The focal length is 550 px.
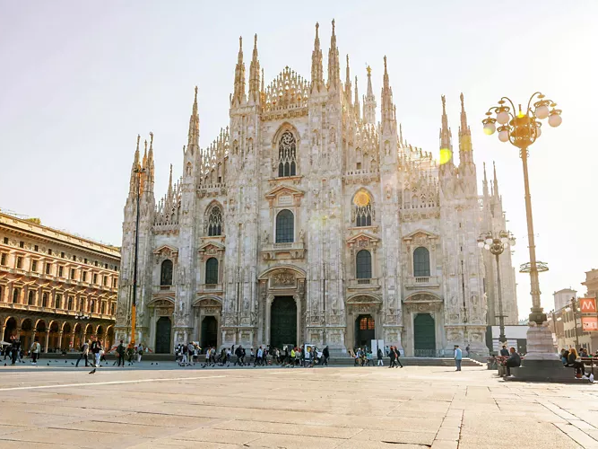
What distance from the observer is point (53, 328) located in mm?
53381

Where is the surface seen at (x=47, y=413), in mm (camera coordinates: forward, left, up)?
(6704, 3068, -2306)

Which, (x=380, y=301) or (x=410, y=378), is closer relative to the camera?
(x=410, y=378)

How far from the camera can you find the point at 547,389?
12475 millimetres

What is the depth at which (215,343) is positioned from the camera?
132 ft

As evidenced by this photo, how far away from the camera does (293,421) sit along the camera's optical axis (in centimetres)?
630

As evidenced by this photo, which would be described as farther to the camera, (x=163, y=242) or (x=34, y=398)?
(x=163, y=242)

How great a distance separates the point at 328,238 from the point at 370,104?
107 feet

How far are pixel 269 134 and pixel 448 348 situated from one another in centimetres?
2021

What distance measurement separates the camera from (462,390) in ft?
40.0

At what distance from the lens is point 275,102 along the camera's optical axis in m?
42.3

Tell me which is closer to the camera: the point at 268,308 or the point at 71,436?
the point at 71,436

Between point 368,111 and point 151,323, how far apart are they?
121 feet

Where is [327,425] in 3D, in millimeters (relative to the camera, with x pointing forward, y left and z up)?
(6048, -316, -2206)

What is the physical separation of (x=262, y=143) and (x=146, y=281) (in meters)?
13.7

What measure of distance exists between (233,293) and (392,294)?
36.7ft

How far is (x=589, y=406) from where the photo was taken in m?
8.51

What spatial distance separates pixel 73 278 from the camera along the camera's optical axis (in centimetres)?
5438

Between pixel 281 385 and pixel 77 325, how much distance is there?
50.4 metres

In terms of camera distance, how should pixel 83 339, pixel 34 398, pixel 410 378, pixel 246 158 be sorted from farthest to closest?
pixel 83 339 > pixel 246 158 > pixel 410 378 > pixel 34 398

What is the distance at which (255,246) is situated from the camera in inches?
1557

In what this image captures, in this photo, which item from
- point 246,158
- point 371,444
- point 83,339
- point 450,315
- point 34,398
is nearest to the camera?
point 371,444

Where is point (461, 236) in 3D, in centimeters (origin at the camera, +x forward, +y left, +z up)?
(3531, -1043, -77)
